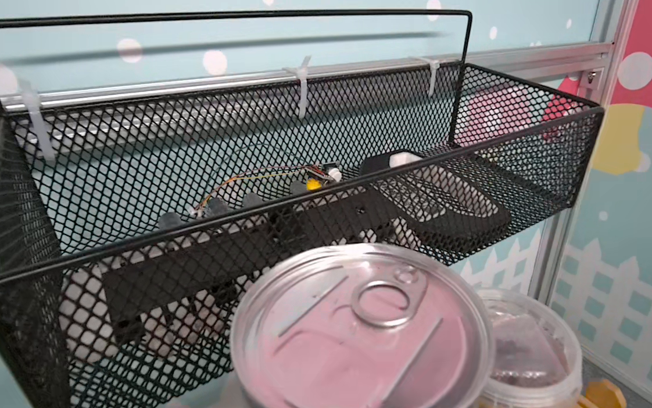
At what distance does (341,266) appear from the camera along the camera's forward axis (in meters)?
0.131

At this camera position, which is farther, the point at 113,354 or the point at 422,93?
the point at 422,93

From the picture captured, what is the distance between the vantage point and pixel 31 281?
128 millimetres

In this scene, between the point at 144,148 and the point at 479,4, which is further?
the point at 479,4

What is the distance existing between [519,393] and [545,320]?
1.98 inches

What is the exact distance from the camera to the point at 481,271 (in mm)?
605

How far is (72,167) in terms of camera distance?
0.841 feet

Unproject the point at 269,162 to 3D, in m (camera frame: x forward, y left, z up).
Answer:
(0.326, 0.044, 0.031)

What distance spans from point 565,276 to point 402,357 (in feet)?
2.362

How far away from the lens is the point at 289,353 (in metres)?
0.104

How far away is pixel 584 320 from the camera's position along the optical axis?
659 millimetres

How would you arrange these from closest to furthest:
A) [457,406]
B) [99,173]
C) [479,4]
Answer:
[457,406], [99,173], [479,4]

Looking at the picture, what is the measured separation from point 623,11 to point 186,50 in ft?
1.868

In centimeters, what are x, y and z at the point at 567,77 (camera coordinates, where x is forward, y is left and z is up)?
(52.6, -34.3, 16.6)

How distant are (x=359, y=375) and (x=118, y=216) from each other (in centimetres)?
24.0

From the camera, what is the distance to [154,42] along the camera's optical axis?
0.938 feet

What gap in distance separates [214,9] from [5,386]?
0.303 meters

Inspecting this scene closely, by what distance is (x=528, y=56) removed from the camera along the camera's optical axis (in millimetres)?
441

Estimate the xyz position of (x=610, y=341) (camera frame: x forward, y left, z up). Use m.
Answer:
(0.623, -0.497, -0.224)

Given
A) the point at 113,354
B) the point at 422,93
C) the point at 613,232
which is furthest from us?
the point at 613,232

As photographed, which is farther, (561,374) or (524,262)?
(524,262)

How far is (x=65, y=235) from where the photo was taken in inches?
10.64
